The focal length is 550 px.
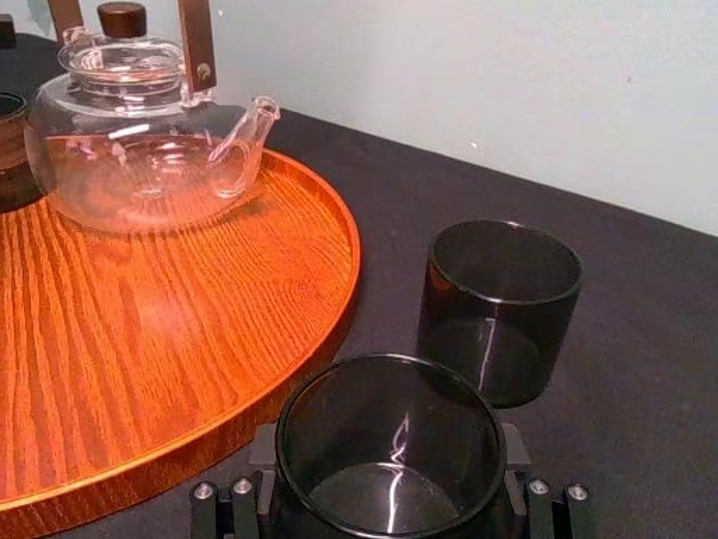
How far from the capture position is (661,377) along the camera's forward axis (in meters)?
0.26

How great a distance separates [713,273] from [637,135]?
11.3 cm

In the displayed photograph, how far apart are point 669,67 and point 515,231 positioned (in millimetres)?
199

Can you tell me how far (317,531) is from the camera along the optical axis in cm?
14.9

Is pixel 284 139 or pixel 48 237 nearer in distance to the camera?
pixel 48 237

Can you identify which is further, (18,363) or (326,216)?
(326,216)

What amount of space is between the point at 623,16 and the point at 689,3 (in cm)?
3.8

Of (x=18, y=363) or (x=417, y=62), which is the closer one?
(x=18, y=363)

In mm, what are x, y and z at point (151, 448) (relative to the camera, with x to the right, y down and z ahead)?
(-81, 70, 215)

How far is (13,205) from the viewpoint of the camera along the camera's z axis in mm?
360

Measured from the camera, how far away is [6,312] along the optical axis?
0.916ft

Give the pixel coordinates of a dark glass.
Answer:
[389,454]

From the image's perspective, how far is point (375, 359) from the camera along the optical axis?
0.18m

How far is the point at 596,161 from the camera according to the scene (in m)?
0.41

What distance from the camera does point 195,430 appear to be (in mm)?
204

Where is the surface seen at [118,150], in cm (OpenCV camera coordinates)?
(-13.5, -6.7, 31.0)

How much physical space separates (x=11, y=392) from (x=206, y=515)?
5.58 inches

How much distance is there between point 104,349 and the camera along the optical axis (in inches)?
10.24
